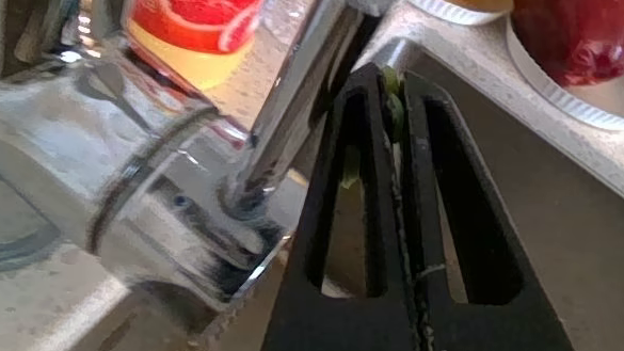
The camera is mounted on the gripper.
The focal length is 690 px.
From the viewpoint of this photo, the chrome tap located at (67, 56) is 17.9cm away.
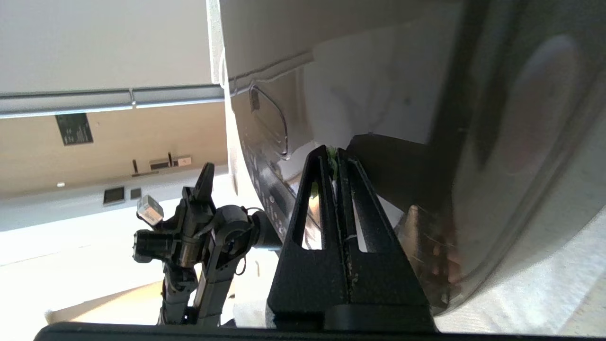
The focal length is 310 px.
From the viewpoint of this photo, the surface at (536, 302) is 26.5cm away.
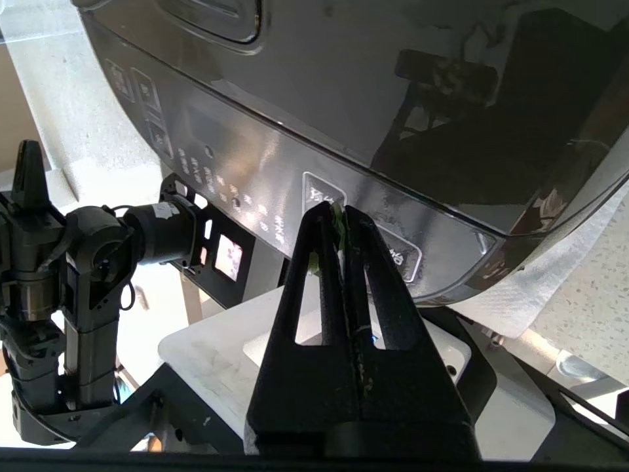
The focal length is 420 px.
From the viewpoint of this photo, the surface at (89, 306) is 52.4cm away.
